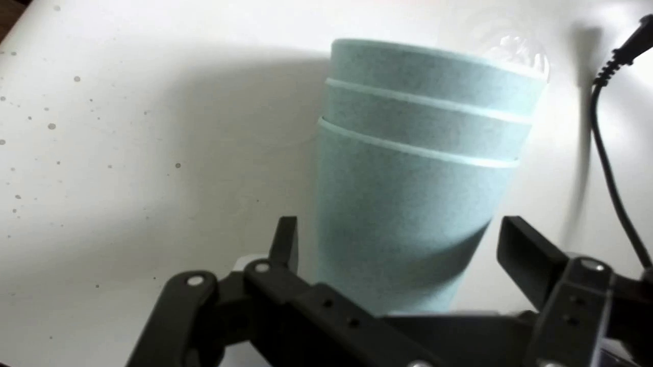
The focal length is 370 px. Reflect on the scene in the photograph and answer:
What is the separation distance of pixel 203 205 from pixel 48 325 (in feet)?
0.339

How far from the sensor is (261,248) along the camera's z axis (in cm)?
21.0

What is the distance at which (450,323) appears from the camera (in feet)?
0.304

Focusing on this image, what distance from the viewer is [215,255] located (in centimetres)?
20.6

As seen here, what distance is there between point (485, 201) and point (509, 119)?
0.097ft

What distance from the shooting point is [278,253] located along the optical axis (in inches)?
4.97

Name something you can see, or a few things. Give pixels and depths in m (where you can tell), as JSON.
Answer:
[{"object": "black cord", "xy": [605, 159]}, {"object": "white kitchen counter", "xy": [204, 203], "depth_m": 0.199}]

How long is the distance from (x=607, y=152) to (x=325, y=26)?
0.203m

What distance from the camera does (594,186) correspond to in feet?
0.825

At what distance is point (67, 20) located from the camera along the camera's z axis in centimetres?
17.1

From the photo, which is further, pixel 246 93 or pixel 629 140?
pixel 629 140

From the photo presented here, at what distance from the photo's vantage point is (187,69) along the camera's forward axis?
18.5 cm

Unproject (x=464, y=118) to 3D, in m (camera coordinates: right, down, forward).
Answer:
(0.041, -0.021, 0.113)

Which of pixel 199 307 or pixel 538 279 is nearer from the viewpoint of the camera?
pixel 199 307

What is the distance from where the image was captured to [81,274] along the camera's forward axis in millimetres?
195

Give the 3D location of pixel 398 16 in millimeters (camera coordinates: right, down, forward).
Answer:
(37, -91, 200)

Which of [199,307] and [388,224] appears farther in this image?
[388,224]
